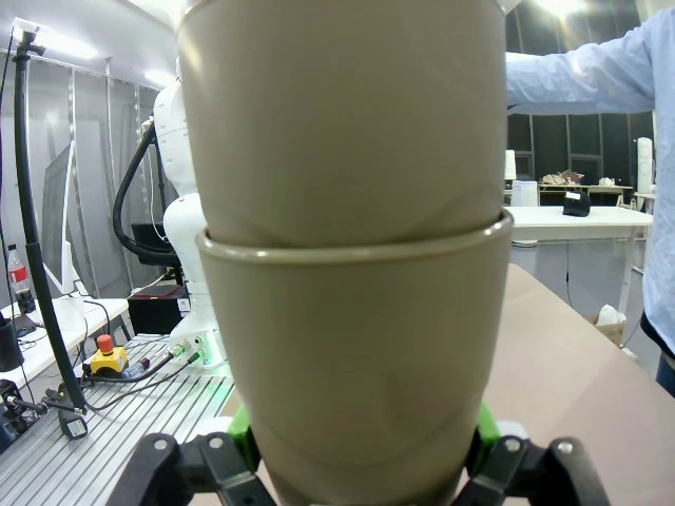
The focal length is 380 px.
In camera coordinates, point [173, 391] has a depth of 29.1in.
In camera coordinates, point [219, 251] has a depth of 2.8in.
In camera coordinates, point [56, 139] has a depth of 111.3in.
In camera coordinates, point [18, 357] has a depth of 24.4in.
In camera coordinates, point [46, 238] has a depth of 38.3in.
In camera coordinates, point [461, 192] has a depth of 2.5in.
